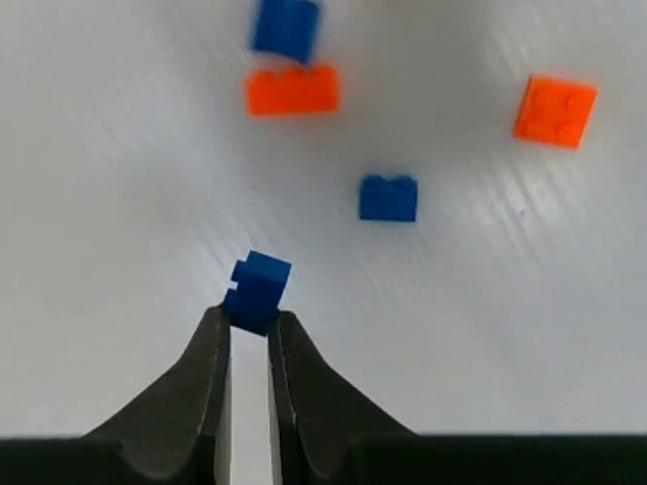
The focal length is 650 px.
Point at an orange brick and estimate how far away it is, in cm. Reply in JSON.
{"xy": [556, 108], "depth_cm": 16.3}
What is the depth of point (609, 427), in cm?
19.6
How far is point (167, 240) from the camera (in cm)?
20.3
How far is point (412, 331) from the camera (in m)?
0.197
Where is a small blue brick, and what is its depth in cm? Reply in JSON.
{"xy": [388, 199], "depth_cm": 17.7}
